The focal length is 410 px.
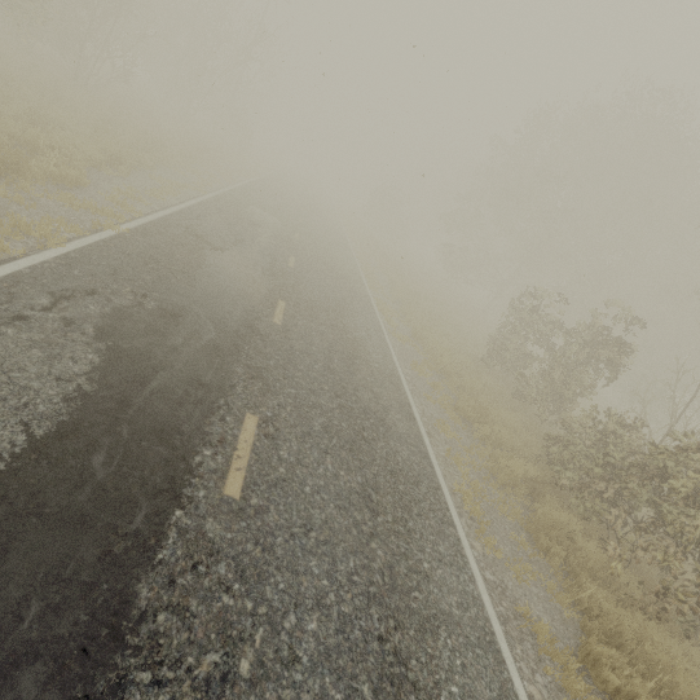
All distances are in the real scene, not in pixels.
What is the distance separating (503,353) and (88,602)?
16.4 metres

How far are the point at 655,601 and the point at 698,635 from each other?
1.90 metres

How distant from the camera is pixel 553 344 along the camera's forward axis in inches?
644

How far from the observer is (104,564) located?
120 inches

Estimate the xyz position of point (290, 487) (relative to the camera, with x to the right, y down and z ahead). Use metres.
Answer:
(-0.70, 1.62, 4.84)

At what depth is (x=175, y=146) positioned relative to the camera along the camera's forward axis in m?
19.7

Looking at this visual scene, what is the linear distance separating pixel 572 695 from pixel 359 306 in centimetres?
1131

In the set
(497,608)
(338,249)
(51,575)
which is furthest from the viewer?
(338,249)

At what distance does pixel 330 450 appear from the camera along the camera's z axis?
19.5 ft

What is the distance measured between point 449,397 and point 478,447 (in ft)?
6.85

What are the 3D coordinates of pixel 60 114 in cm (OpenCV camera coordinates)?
(-858, -696, 1248)

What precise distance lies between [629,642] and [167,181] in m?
16.9

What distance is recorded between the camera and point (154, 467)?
4.02 meters

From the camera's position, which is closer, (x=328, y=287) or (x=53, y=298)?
(x=53, y=298)

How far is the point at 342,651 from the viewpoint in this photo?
3.51 meters

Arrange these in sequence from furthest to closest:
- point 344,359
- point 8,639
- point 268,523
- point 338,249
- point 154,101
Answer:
point 154,101 > point 338,249 > point 344,359 > point 268,523 > point 8,639

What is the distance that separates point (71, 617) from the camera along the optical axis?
269 cm

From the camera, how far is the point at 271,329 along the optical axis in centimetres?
833

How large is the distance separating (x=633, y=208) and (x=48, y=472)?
34.7 metres

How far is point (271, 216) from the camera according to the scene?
741 inches

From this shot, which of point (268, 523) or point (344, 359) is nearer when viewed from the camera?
point (268, 523)

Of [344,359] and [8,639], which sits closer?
[8,639]

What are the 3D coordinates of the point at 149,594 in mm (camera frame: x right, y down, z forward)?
(-1489, 1818, 3048)
